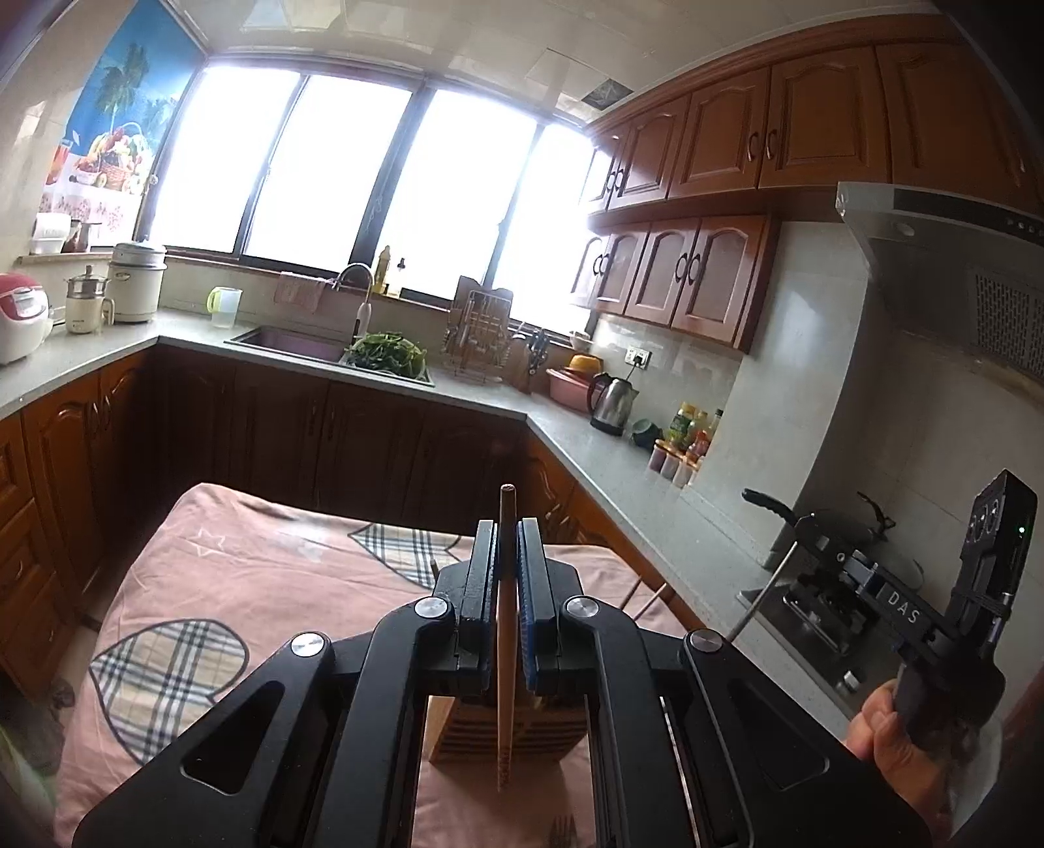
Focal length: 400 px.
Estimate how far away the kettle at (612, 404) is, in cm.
167.8
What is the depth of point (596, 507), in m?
0.986
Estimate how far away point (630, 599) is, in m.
0.633
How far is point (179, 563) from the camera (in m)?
0.374
